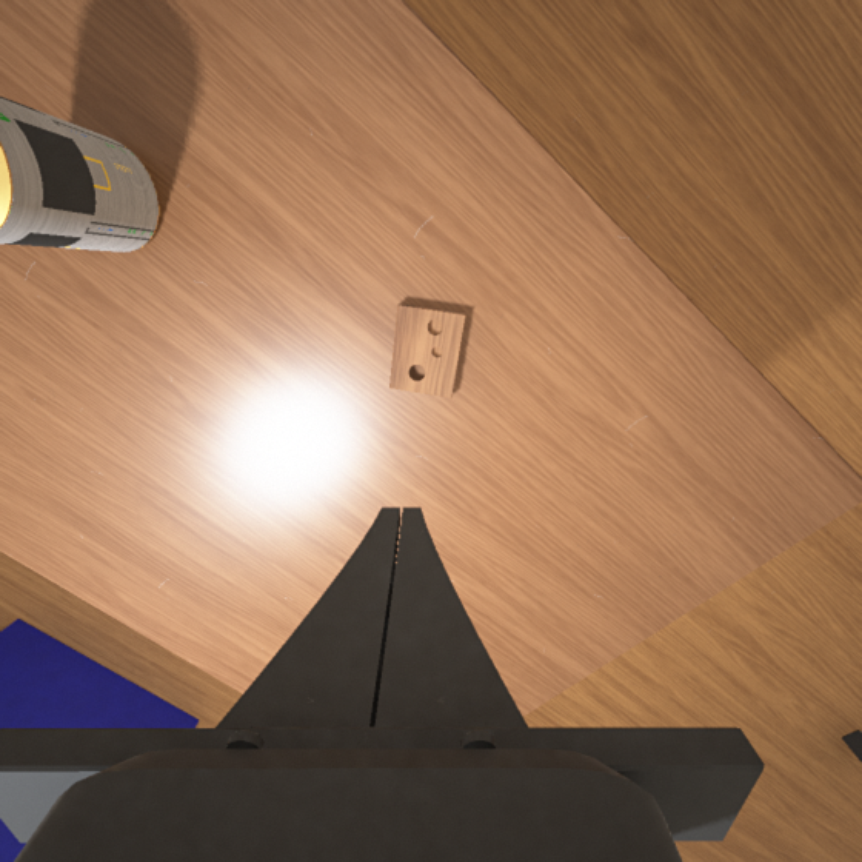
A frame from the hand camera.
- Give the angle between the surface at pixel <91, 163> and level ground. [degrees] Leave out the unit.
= 90
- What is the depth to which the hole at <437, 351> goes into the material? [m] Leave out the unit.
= 0.003
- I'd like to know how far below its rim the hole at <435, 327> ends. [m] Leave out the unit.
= 0.004
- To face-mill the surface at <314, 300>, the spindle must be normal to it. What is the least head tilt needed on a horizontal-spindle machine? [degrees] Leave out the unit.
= 90
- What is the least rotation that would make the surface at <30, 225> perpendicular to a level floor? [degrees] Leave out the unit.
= 0
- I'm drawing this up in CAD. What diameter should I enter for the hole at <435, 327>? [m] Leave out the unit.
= 0.012
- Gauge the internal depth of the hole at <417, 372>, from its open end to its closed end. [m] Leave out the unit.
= 0.007
